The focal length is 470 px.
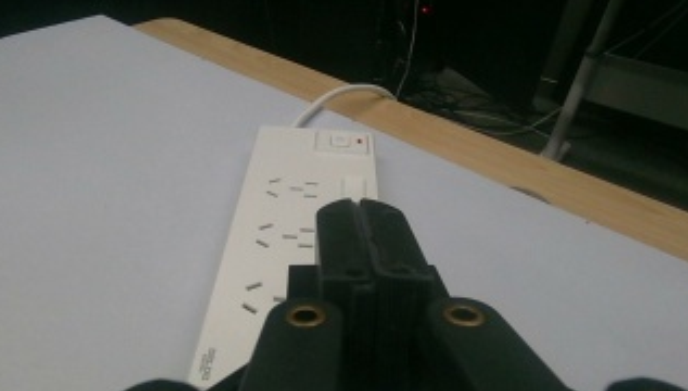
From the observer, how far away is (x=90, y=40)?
521 millimetres

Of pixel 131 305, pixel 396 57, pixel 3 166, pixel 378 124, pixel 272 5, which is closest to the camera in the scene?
pixel 131 305

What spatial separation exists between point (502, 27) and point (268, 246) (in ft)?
5.890

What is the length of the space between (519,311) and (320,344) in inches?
8.82

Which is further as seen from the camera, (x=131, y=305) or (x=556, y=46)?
(x=556, y=46)

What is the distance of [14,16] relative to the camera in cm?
67.8

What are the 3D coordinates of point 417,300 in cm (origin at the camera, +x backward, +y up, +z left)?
(-7.7, -1.7, -1.2)

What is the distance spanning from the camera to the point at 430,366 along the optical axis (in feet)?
0.226

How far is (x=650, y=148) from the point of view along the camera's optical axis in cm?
182.7

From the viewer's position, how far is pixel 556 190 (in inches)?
15.60

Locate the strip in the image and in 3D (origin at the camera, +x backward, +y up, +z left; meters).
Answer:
[281,242], at (-0.251, -0.025, 0.034)

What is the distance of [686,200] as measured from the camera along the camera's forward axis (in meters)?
1.573

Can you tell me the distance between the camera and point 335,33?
63.28 inches

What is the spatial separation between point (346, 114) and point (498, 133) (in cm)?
149.3

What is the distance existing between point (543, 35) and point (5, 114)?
165.2 cm

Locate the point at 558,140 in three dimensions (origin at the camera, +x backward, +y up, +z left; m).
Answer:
(-1.624, 0.182, -0.706)

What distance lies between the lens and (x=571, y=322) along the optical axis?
259mm

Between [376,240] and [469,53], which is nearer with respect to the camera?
[376,240]
